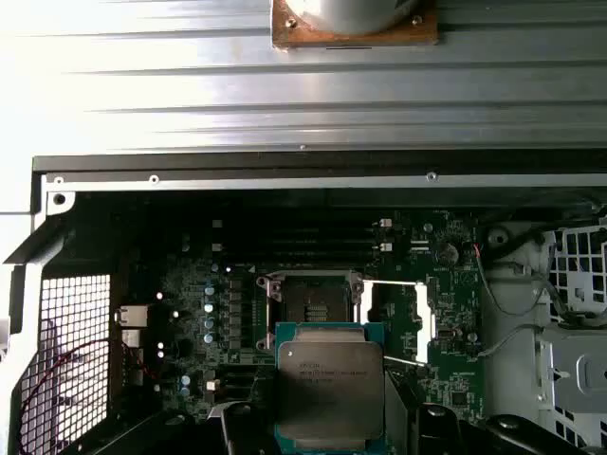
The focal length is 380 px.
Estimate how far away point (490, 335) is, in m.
0.333
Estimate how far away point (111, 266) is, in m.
0.296
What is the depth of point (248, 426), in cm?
9.6
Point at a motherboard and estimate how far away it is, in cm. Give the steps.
Position in the image: (243, 274)
Opposite edges: (149, 315), (480, 315)
Span in pixels = 480 - 149 = 331 px
Physical span ≈ 28.2 cm
Depth = focal length * physical span / span in pixels = 380 * 28.2 / 331 = 32.4 cm
